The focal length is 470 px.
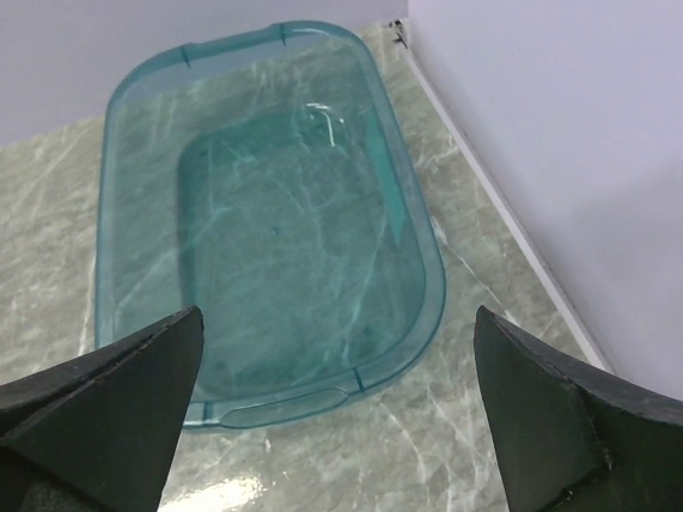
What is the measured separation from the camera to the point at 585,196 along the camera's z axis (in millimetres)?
346

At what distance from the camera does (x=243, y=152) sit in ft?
1.658

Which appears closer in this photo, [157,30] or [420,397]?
[420,397]

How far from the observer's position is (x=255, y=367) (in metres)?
0.395

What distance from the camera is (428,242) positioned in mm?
337

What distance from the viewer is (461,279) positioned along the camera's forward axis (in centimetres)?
40.9

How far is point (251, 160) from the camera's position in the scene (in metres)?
0.499

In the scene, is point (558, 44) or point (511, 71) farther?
point (511, 71)

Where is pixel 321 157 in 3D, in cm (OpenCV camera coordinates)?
(-2.1, -10.2, 49.0)

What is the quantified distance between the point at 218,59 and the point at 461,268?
32.2cm

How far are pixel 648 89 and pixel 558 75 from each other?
8.4 centimetres

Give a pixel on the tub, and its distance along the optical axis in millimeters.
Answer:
[236, 44], 475 millimeters

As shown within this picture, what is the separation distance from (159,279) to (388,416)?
24.5 cm

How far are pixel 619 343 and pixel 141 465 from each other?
371mm

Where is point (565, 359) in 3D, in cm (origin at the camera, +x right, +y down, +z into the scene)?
(4.8, 2.2, 10.0)

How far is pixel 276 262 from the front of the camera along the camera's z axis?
1.440 ft

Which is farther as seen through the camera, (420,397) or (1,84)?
(1,84)

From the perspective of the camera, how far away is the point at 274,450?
362 millimetres
